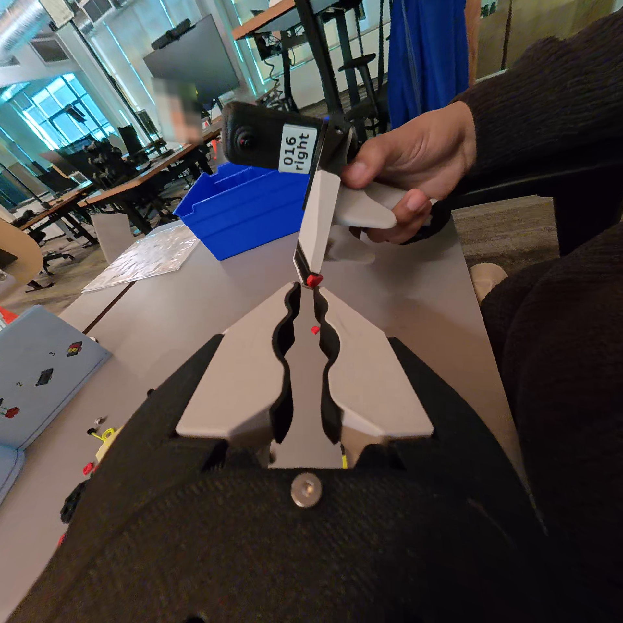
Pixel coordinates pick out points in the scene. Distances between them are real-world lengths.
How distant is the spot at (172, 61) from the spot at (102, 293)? Approximately 642.0 cm.
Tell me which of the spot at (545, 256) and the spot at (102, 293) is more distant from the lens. That would be the spot at (545, 256).
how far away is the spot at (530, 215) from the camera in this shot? 130.4 cm from the camera.
